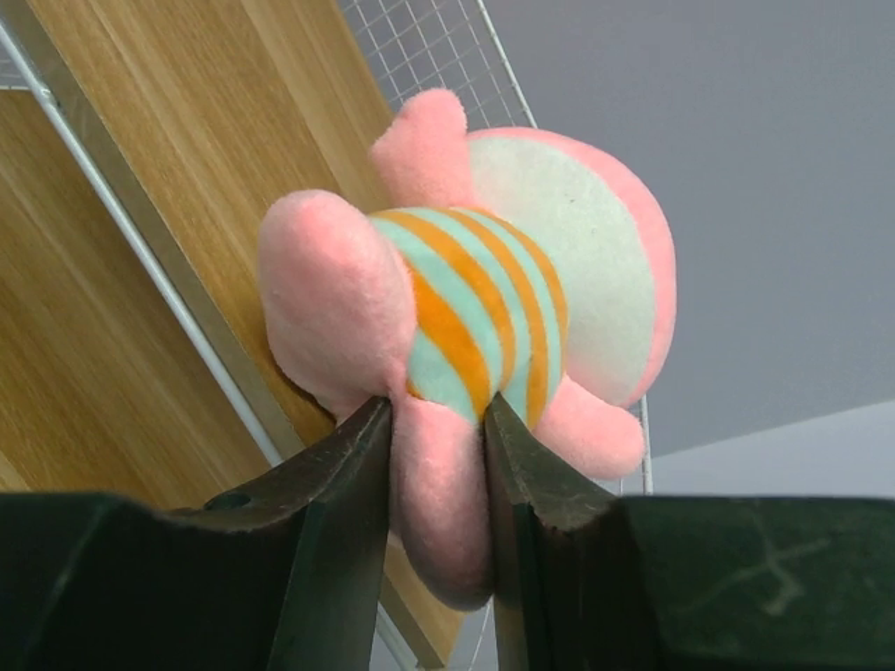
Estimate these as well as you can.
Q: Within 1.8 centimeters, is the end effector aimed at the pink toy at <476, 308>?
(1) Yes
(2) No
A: 2
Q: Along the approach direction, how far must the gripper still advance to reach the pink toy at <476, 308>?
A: 6 millimeters
